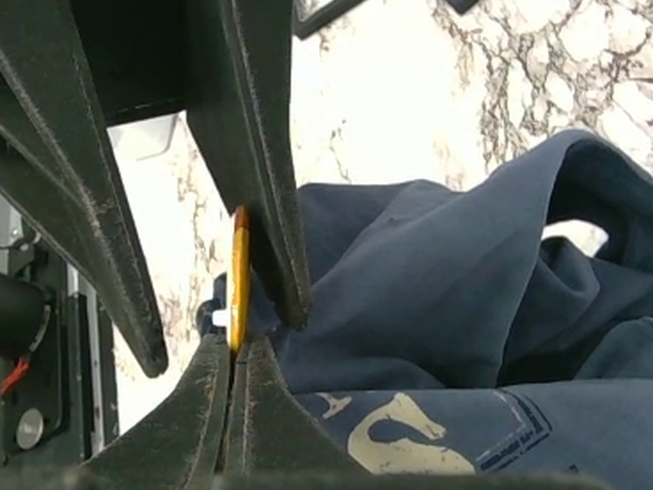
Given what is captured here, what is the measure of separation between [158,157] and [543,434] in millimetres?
425

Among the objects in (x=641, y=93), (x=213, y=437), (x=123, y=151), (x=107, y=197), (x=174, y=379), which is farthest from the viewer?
(x=123, y=151)

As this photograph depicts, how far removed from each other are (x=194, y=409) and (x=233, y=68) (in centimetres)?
7.8

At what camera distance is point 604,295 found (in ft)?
0.87

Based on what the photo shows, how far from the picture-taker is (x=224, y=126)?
16.4 cm

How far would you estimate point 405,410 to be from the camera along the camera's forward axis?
0.565 feet

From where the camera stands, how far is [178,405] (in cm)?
10.1

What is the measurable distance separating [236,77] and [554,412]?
119mm

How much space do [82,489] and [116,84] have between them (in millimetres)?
162

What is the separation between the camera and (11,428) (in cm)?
51.3

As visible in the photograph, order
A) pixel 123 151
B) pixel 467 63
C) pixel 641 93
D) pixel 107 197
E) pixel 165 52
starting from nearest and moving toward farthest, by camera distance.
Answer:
pixel 107 197
pixel 165 52
pixel 641 93
pixel 467 63
pixel 123 151

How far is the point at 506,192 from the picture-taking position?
0.20 m

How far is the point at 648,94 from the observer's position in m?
0.34

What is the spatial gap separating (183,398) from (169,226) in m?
0.41

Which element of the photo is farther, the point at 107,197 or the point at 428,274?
the point at 428,274

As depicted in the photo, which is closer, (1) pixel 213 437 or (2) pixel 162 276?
(1) pixel 213 437

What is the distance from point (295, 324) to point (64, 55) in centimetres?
7.4

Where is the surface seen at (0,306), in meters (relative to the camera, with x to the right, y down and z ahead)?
(-0.242, 0.046, 0.498)

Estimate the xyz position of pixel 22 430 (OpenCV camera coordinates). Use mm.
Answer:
(-229, 140, 503)

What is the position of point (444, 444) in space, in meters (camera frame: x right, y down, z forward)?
(0.028, 0.049, 0.171)

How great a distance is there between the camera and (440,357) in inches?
8.01

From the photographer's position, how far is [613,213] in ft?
0.86

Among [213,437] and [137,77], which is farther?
[137,77]
